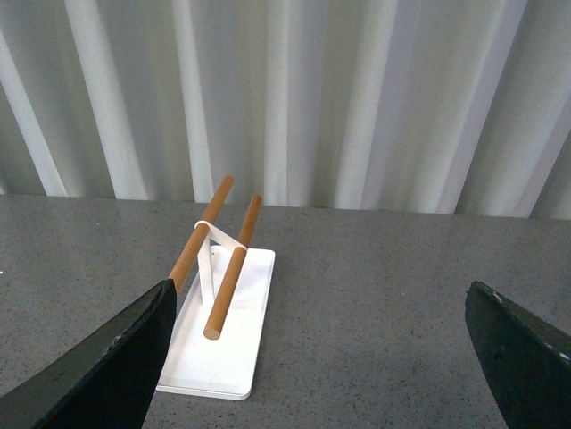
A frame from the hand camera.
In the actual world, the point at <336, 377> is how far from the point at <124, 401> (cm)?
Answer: About 35.2 centimeters
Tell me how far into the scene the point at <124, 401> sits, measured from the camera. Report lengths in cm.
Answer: About 7.5 centimeters
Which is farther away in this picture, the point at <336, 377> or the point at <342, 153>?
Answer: The point at <342, 153>
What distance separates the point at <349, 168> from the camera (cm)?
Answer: About 65.4 centimeters
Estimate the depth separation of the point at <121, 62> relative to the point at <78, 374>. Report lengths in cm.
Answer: About 50.2 centimeters
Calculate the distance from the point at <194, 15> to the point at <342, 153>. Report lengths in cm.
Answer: About 32.2 centimeters
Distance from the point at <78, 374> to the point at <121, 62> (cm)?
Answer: About 61.8 centimeters
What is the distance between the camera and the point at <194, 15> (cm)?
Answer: About 51.7 centimeters
